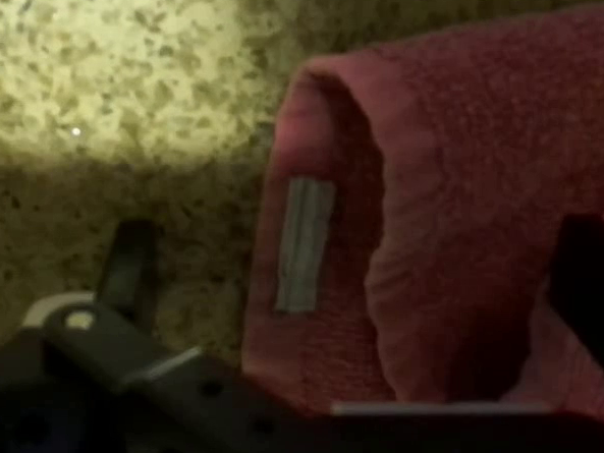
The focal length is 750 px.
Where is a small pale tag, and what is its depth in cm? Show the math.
Position in the image: (305, 243)
Opposite edges: (292, 313), (313, 178)
Size in pixels = sqrt((313 - 292)^2 + (313 - 178)^2) = 137 px
Actual size: about 2.9 cm
Depth = focal length * actual size / size in pixels = 750 * 2.9 / 137 = 15.9 cm
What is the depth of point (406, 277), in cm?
14.5
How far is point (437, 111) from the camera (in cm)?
13.0
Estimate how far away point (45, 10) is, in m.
0.143
